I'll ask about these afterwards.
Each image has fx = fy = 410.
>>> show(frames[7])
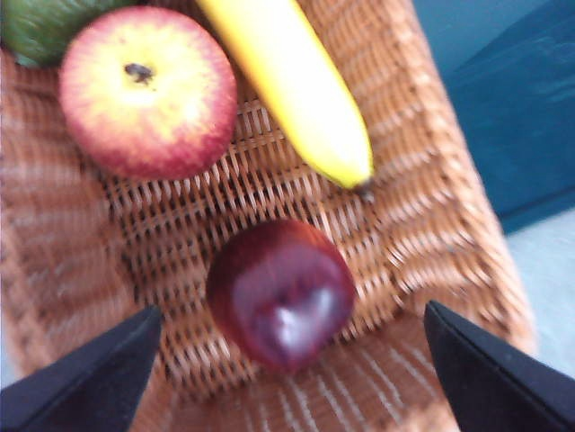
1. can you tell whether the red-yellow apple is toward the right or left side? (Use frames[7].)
left
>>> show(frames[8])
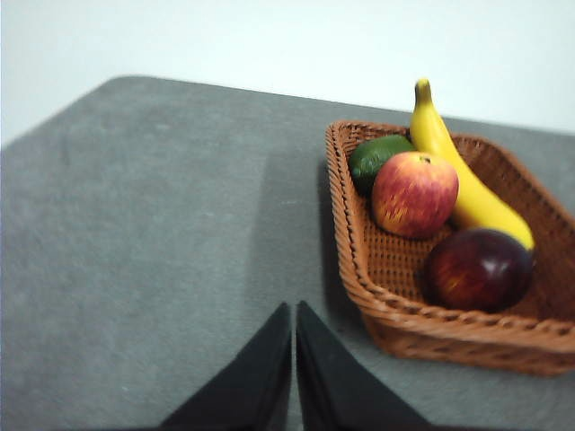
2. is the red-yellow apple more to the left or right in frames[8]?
right
